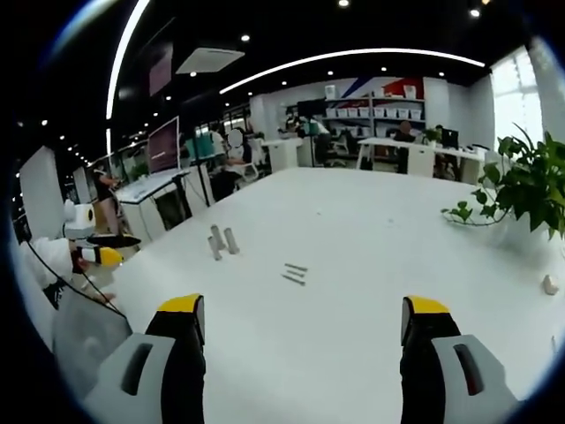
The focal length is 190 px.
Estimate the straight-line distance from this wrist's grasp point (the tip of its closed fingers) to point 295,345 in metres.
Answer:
0.159

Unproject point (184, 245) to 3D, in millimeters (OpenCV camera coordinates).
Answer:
(-338, 88, 502)

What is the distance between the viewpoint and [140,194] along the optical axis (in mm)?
528

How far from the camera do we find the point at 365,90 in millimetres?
4250

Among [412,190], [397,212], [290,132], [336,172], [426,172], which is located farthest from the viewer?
[290,132]

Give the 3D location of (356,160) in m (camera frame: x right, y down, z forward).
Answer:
(1.473, -1.346, 4.185)

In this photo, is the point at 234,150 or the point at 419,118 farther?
the point at 419,118

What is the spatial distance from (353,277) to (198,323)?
12.19 inches

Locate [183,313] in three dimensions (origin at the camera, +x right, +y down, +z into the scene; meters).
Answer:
(-0.059, 0.051, 0.076)

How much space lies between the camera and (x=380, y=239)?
0.427 meters

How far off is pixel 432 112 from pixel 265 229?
17.624 feet

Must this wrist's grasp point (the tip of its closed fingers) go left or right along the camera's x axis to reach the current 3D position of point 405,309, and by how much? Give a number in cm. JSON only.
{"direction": "right", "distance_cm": 6.0}

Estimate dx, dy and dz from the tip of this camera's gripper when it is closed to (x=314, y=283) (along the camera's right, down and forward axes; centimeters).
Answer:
(3.4, 6.3, 21.0)

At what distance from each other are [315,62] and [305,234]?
5479 mm

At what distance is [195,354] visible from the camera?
61 mm

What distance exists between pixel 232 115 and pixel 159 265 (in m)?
6.591

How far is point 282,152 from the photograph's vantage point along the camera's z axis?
3434 millimetres

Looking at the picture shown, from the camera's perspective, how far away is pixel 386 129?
13.929ft

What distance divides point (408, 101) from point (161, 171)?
5433 millimetres

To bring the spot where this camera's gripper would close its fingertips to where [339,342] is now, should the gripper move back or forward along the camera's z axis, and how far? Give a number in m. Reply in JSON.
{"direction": "forward", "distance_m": 0.095}

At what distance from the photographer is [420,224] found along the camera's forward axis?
454 mm

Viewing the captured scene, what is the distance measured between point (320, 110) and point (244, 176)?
2288 millimetres

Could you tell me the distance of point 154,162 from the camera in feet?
2.436

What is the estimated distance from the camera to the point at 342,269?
357 millimetres

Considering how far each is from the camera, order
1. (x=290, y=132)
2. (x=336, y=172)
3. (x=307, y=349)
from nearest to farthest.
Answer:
(x=307, y=349), (x=336, y=172), (x=290, y=132)

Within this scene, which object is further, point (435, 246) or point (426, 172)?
point (426, 172)

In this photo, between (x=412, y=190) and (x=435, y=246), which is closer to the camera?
(x=435, y=246)
